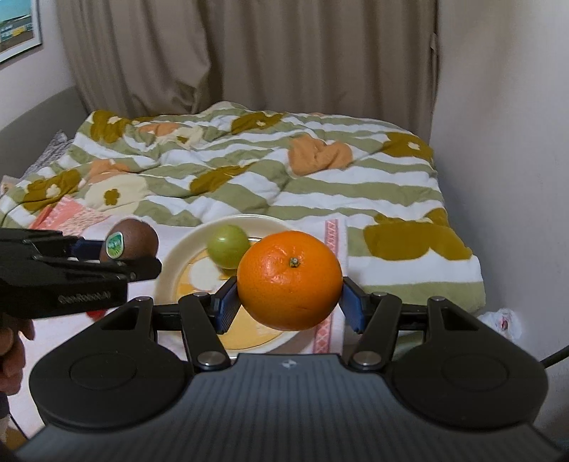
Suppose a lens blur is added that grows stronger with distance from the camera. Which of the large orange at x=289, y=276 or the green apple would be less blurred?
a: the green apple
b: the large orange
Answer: b: the large orange
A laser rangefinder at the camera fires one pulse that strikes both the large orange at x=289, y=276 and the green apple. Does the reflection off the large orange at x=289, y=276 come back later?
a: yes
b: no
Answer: b: no
